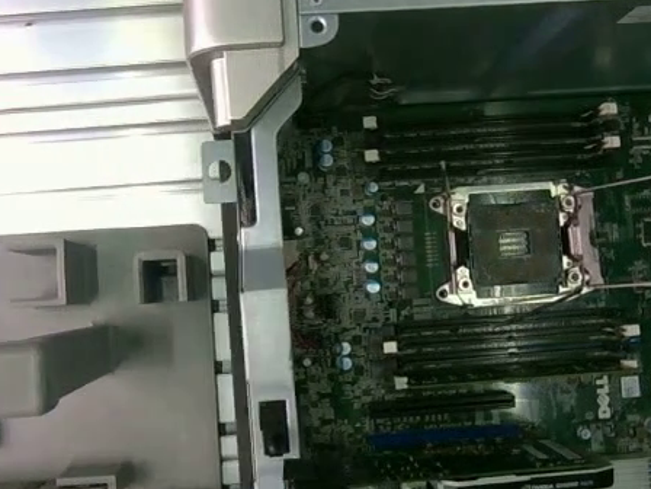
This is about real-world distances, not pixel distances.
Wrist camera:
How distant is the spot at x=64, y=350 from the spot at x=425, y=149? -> Close to 0.240 m.
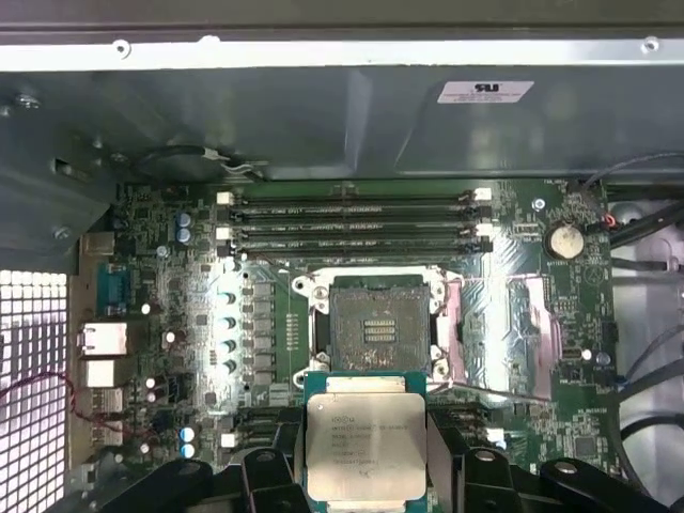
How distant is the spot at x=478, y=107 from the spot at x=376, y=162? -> Close to 0.078 m.
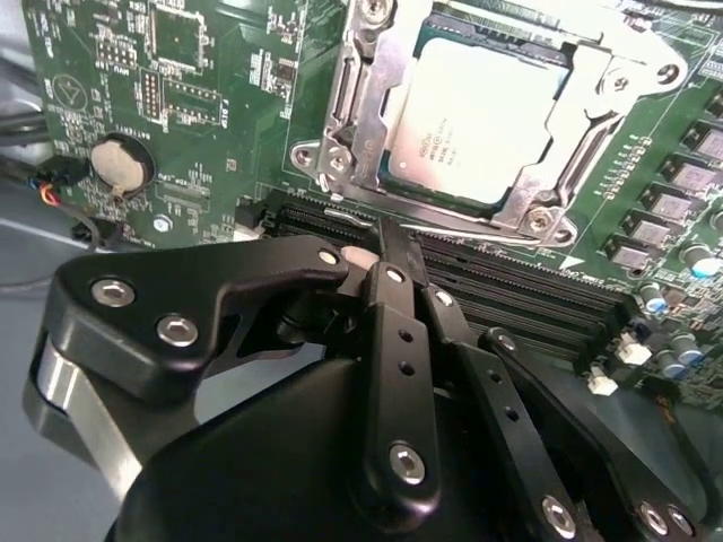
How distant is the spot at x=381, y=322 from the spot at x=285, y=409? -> Close to 0.029 m.
